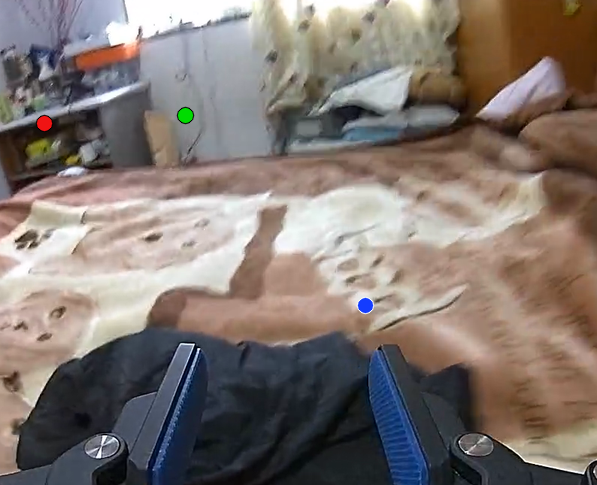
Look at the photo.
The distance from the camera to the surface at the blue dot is 66.4 centimeters.
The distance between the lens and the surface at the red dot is 193.1 centimeters.
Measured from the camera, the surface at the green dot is 214.1 centimeters away.
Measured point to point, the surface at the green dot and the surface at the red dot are 70.7 centimeters apart.
